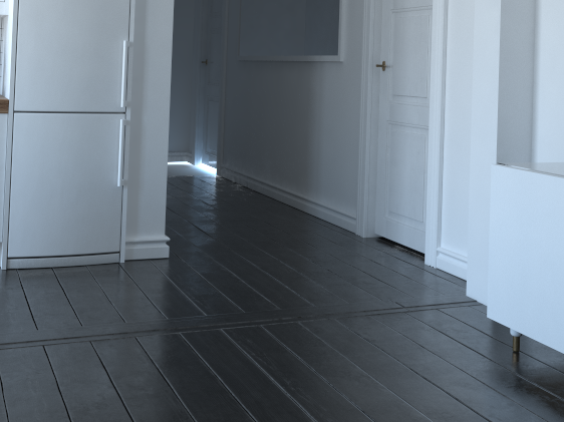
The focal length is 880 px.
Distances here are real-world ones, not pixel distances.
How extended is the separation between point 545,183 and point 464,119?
5.09ft

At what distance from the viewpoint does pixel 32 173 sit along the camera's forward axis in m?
4.75

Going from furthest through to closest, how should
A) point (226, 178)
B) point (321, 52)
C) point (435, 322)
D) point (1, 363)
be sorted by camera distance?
point (226, 178) > point (321, 52) > point (435, 322) > point (1, 363)

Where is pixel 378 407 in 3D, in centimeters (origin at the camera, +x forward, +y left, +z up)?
(301, -32, -62)

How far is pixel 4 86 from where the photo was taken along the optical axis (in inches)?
197

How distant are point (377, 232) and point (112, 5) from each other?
89.6 inches

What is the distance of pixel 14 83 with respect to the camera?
4.70m

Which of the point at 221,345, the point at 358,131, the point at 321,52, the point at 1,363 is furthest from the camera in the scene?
the point at 321,52

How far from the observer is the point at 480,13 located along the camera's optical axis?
416 cm

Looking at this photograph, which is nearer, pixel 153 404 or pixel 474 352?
pixel 153 404

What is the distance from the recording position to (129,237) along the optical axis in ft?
16.6

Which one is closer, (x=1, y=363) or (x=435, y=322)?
(x=1, y=363)

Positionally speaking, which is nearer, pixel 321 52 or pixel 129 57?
pixel 129 57

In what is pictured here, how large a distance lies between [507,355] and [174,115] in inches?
272

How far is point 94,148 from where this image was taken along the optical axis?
483 centimetres

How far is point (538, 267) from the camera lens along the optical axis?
329 cm

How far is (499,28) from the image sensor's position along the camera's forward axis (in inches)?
158

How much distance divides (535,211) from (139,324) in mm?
1699

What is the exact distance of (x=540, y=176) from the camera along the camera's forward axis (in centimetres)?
324

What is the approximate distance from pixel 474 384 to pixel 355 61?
3163 millimetres

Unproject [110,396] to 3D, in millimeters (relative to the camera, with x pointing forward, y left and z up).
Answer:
(3084, 552, -588)

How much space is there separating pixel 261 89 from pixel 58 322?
4212 mm

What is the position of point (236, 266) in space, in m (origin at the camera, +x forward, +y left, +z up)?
(4.99, 0.25, -0.29)
